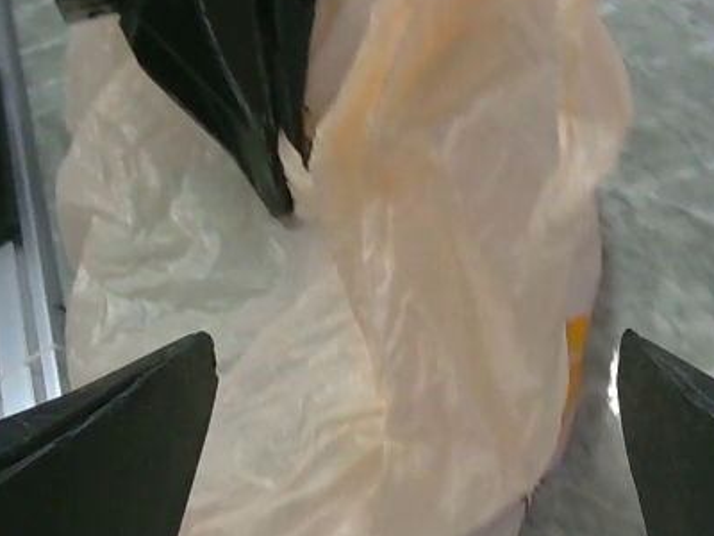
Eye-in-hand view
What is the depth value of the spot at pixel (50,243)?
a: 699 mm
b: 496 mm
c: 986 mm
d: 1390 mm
b
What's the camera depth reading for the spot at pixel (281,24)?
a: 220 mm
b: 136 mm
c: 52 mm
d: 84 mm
a
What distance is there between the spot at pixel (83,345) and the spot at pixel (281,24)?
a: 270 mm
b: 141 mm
b
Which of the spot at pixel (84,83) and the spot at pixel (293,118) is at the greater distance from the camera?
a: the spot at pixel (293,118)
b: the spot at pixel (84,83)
b
